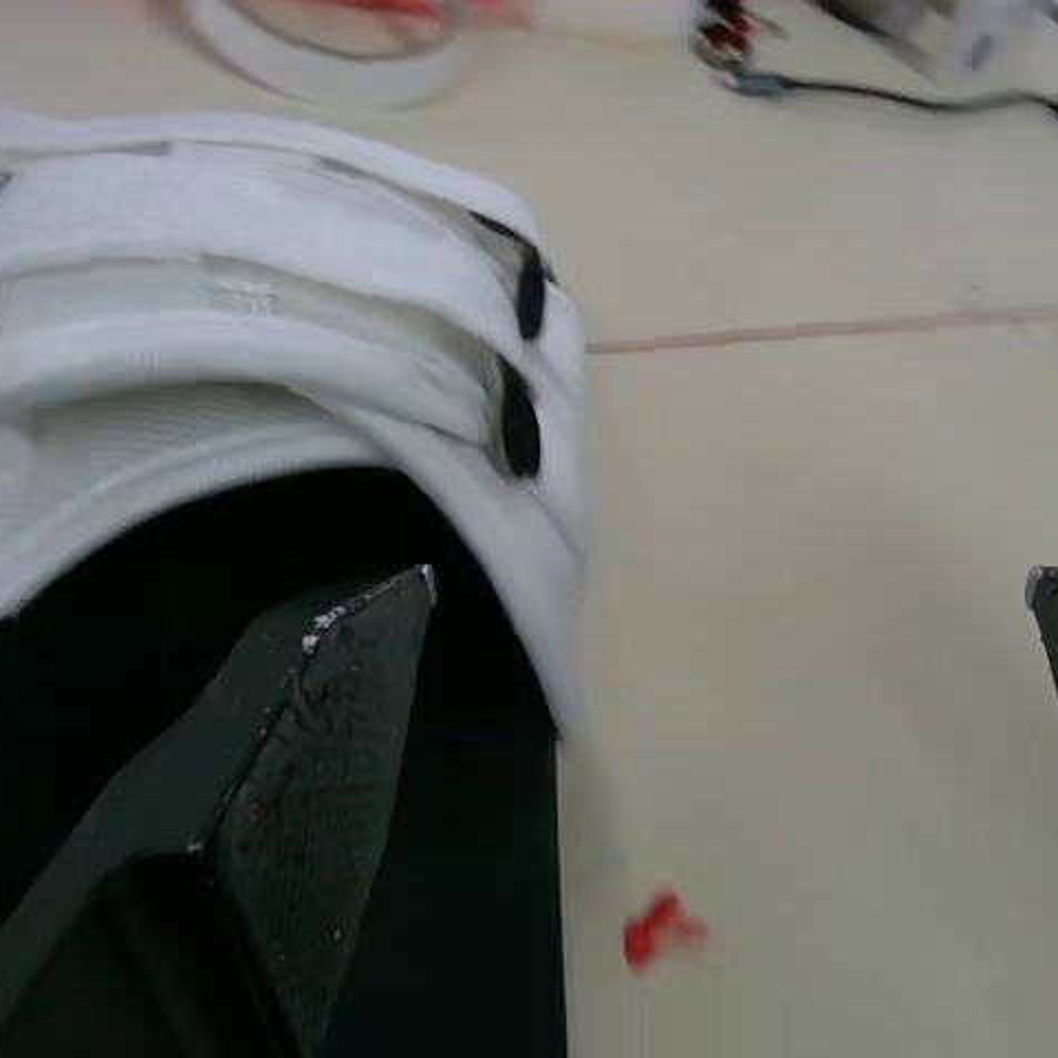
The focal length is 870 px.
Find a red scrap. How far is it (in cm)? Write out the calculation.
Pixel: (655, 929)
Edge pixels: (626, 962), (686, 910)
Span in the image = √((686 − 626)² + (962 − 910)²) = 79 px
True span ≈ 1.3 cm
Distance = focal length × true span ÷ span in the image = 870 × 1.3 ÷ 79 = 14.3 cm
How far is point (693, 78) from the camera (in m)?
0.375
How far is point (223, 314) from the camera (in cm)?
11.5
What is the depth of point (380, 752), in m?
0.084
